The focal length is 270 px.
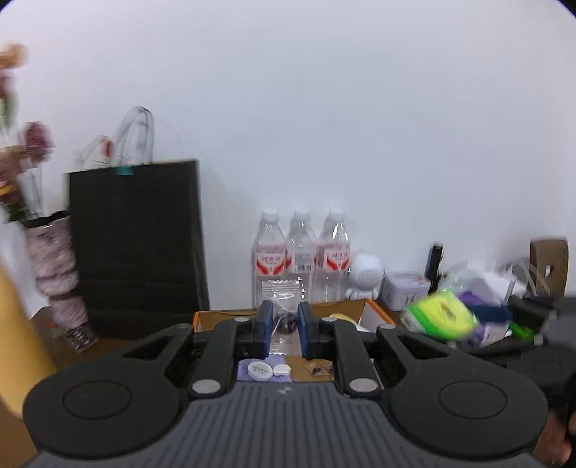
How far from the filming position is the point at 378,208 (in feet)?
1.932

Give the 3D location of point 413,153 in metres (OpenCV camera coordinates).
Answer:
(0.295, -0.208, 0.556)

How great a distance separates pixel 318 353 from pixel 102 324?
52.9cm

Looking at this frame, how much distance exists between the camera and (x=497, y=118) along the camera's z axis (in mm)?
554

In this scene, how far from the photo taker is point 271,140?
503mm

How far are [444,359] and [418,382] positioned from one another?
14 mm

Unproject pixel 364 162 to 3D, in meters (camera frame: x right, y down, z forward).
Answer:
(0.168, -0.172, 0.547)

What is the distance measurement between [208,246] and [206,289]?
9.5cm

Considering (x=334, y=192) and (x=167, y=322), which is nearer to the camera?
(x=167, y=322)

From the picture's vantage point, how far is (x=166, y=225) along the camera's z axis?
0.410 metres

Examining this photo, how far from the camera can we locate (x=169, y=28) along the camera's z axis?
15.04 inches

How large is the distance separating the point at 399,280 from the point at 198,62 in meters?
0.662

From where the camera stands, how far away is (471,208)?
63.6cm

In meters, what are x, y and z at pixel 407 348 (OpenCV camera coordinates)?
(0.042, 0.037, 0.081)

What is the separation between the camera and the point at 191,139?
18.74 inches

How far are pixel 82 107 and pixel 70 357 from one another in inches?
20.26

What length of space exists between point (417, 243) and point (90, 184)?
73.8 centimetres

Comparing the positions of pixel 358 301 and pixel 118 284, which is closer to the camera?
pixel 118 284

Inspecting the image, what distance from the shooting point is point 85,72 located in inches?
14.65

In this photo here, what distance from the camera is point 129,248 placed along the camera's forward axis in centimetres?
41.2

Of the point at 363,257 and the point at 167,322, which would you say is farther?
the point at 363,257
